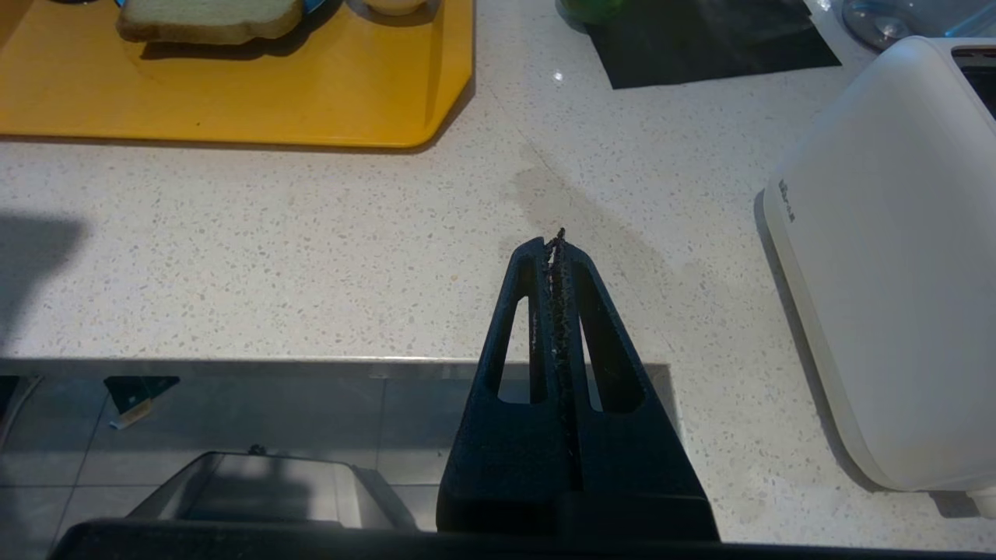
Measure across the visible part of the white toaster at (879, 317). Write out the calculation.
Real size ~ 24.6 cm
Edge pixels: (879, 55), (879, 484)
Size in pixels = 484 - 55 = 429 px
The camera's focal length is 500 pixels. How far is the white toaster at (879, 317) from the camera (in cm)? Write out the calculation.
Depth = focal length * real size / size in pixels = 500 * 24.6 / 429 = 28.7 cm
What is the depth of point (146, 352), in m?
0.316
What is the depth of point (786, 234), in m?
0.353
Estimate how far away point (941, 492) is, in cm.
31.7
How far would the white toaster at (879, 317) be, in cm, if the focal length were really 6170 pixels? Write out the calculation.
Depth = focal length * real size / size in pixels = 6170 * 24.6 / 429 = 353.8 cm
